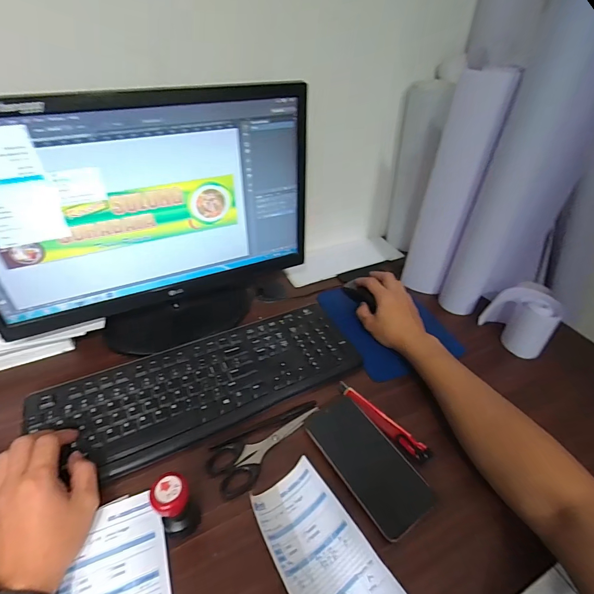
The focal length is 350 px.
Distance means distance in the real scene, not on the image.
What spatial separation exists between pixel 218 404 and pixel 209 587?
18.7cm

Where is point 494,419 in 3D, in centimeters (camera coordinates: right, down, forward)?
(22.9, 14.2, 40.6)

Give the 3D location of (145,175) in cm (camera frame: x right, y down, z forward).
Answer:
(-18.4, -14.7, 42.6)

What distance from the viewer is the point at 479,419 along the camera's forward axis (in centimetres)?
42.0

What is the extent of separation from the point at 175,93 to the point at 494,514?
590mm

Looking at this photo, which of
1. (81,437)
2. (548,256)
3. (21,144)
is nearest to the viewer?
(21,144)

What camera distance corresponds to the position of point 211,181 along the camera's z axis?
46.2 centimetres

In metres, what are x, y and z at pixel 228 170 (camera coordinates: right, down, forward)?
(-0.091, -0.168, 0.464)

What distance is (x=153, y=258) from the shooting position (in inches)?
20.14

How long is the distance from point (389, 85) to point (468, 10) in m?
0.158

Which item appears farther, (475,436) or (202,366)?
(202,366)

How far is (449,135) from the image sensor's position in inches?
20.06

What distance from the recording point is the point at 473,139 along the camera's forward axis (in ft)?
1.624

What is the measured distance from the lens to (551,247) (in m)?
0.778

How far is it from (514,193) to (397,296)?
216mm

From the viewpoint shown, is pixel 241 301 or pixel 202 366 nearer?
pixel 202 366

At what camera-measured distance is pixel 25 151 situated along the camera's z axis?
0.359 meters

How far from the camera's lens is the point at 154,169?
426mm

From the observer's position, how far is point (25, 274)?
0.428m

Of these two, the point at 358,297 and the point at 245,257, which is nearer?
the point at 245,257

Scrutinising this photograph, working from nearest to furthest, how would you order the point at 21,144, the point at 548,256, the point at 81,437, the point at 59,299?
the point at 21,144
the point at 81,437
the point at 59,299
the point at 548,256

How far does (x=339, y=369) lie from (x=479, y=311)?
28.4cm

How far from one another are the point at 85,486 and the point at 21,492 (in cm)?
5.4
